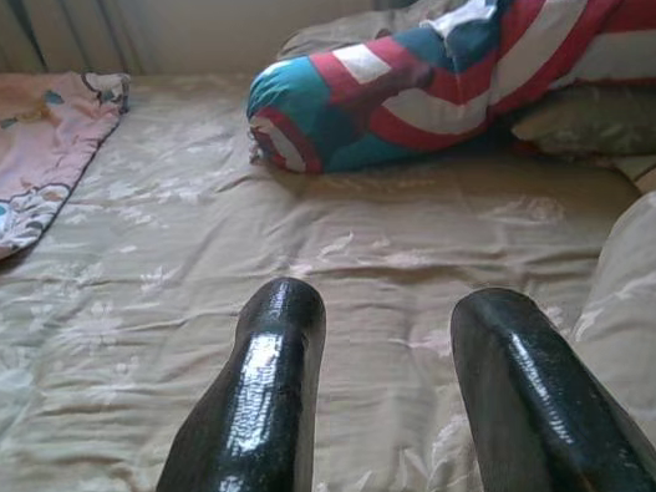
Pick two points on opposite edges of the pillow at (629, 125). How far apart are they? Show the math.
Actual size ≈ 11.0 cm
Edge pixels: (629, 89), (629, 153)
Size in the image = 153 − 89 = 64 px
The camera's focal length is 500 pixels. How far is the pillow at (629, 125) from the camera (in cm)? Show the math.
Depth = focal length × actual size / size in the image = 500 × 11.0 / 64 = 85.9 cm
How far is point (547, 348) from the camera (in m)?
0.074
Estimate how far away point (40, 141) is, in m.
0.969
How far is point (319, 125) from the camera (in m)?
0.836
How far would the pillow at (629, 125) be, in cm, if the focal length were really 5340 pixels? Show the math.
Depth = focal length × actual size / size in the image = 5340 × 11.0 / 64 = 917.8 cm
